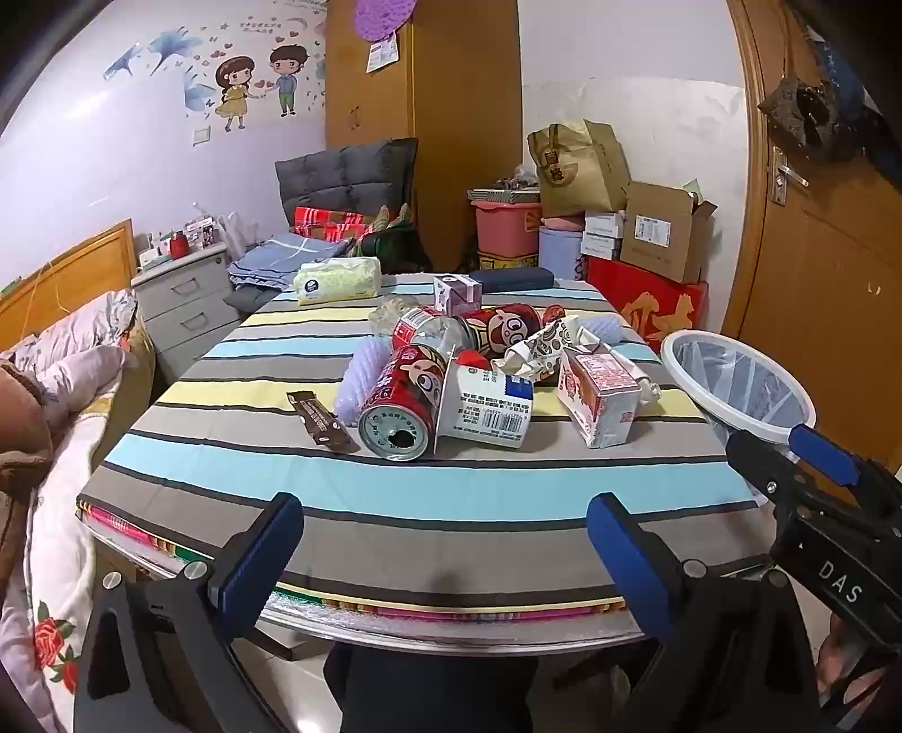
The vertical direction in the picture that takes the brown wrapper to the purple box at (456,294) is up.
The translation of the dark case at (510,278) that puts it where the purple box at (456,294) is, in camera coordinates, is 9.1 centimeters left, 8.4 centimeters down and 18.7 centimeters back.
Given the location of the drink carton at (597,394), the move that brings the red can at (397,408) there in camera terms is 12.9 centimeters right, 0.8 centimeters up and 0.5 centimeters forward.
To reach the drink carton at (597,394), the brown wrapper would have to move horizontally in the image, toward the right.
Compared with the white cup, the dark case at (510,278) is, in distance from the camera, farther.
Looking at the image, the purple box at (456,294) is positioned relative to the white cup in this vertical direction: up.
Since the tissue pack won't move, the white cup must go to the left in the image to meet it.
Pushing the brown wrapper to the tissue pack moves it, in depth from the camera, farther
